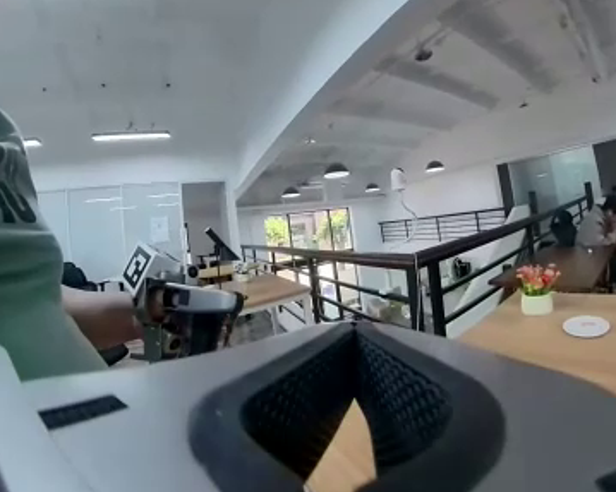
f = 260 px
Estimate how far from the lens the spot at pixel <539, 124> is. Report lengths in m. 4.17
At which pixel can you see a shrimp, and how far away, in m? not found
